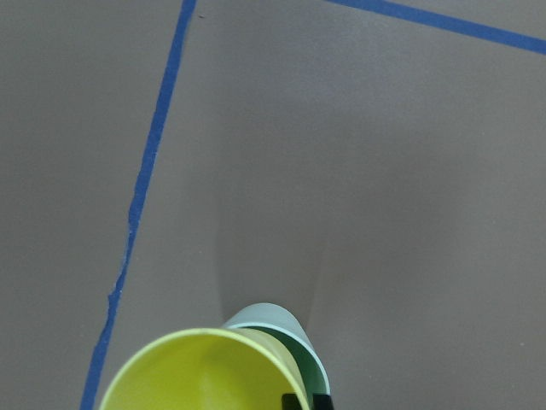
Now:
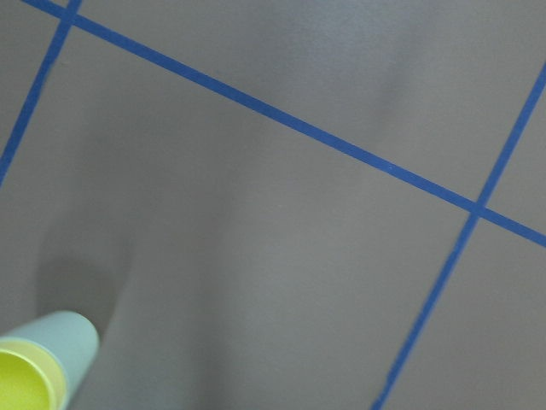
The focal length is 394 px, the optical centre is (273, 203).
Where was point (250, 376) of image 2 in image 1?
[509, 365]
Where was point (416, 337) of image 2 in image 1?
out of view
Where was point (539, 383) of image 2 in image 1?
out of view
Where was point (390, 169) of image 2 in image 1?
out of view
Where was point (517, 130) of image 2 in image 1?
out of view
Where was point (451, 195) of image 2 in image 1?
out of view
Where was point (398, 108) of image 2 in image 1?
out of view
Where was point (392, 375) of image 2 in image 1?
out of view
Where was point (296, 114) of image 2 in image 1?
[516, 34]
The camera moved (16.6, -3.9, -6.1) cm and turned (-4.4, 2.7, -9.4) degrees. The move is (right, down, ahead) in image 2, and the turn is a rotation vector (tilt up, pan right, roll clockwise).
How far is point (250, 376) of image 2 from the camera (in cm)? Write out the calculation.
Match in image 1: (509, 365)
Lens distortion: small
Without the rotation = (509, 365) rotated by (4.4, -2.7, 9.4) degrees = (453, 360)
Disparity in x = 453 - 250 = 203 px
Pixels from centre = 453 - 273 = 180 px
Depth = (focal length × move right - pixels from centre × move ahead) / disparity = (394 × 16.6 - 180 × (-6.1)) / 203 = (6540.4 - (-1098)) / 203 = 7638.4 / 203 = 37.6 cm
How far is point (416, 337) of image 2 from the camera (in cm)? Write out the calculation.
Match in image 1: out of view, so can't triangulate
Estimated depth ≈ 37.6 cm
